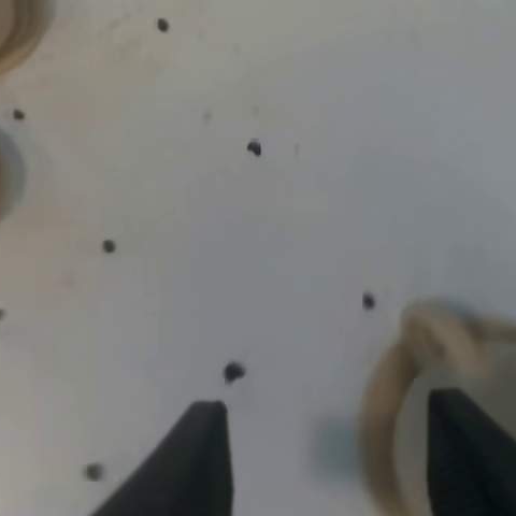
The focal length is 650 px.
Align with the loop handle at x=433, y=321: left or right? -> right
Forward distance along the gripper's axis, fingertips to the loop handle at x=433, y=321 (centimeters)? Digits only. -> 16.7
